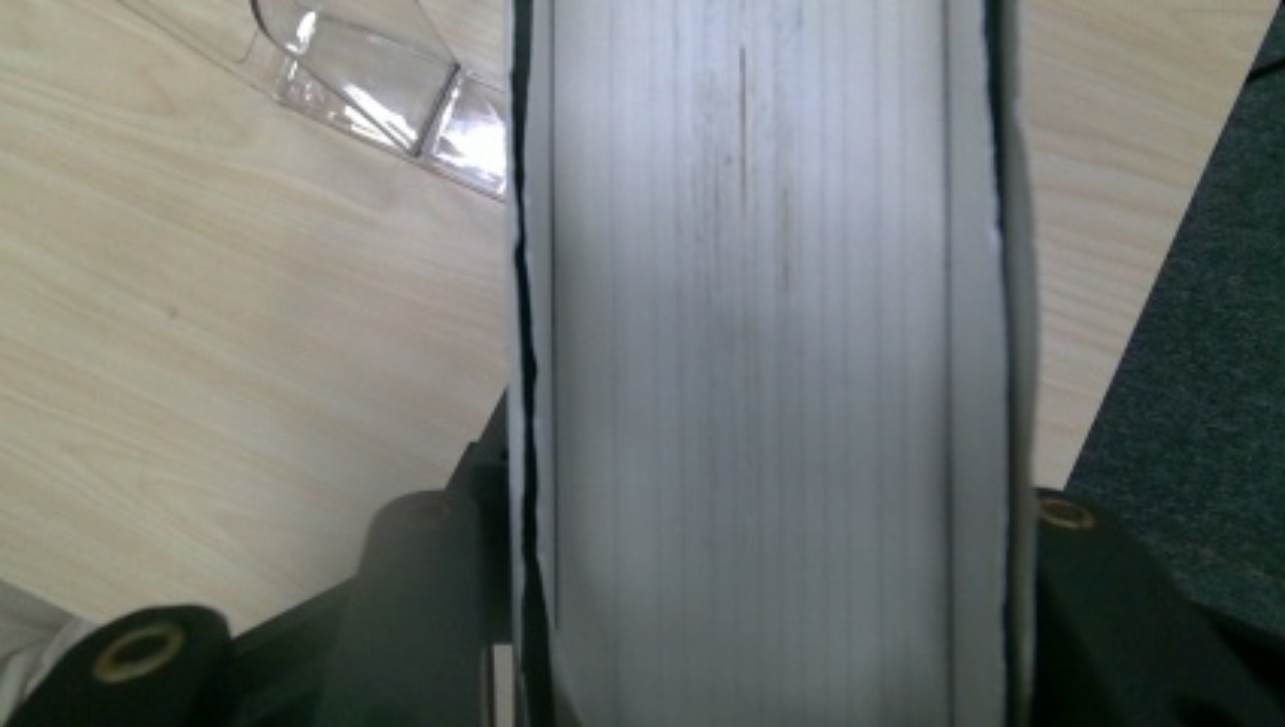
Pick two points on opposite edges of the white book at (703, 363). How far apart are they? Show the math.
Real size ≈ 4.7 cm
Endpoints: (516, 363), (1010, 363)
Size in the image = 1010 - 516 = 494 px
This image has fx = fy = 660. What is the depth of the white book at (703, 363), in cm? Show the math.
Distance = focal length × real size / size in the image = 660 × 4.7 / 494 = 6.3 cm
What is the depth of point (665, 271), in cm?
6.4
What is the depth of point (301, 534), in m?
0.302
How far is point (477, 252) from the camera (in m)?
0.294
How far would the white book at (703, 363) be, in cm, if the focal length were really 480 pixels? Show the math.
Distance = focal length × real size / size in the image = 480 × 4.7 / 494 = 4.6 cm
